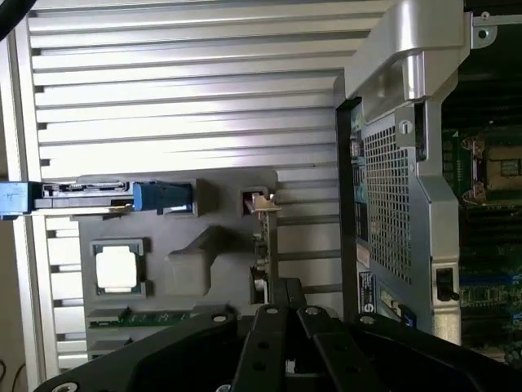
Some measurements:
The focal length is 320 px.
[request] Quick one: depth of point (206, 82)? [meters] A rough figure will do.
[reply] 0.35 m
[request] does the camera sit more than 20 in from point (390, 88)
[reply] No
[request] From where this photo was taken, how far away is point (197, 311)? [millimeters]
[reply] 345 mm
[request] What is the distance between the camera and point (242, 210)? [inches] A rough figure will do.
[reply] 12 in
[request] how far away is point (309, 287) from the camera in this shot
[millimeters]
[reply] 363 mm
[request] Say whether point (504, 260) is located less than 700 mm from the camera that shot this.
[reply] Yes
